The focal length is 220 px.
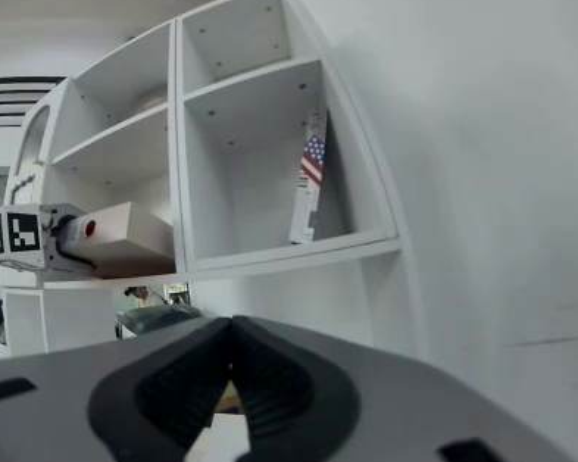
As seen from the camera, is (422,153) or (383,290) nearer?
(383,290)

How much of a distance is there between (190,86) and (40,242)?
40.2 cm

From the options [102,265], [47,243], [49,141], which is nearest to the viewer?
[47,243]

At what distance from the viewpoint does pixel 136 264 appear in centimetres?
31.0

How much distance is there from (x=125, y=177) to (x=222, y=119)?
37.0 centimetres

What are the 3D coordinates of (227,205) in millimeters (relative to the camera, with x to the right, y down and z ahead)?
(-142, -59, 495)

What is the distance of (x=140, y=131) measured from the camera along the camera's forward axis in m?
0.36

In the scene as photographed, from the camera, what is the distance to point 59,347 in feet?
1.06

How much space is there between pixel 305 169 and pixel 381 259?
19.1cm

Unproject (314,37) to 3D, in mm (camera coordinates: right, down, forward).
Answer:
(63, -339, 317)

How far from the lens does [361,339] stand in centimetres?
51.3

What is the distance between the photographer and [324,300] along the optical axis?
542 millimetres

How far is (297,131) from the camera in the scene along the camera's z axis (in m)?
0.52

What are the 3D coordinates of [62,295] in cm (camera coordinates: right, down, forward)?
(-52.2, 17.8, 35.2)

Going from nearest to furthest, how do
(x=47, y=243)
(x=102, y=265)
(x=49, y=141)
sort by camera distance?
(x=47, y=243) → (x=102, y=265) → (x=49, y=141)

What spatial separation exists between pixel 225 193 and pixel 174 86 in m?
0.26

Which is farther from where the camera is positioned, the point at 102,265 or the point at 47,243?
the point at 102,265

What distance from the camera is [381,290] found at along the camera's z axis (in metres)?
0.39

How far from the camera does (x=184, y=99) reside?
1.068 feet

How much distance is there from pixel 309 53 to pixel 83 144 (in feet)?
1.77

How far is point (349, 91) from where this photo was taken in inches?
11.78

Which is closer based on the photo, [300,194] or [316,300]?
[300,194]

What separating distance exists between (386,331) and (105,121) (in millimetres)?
994
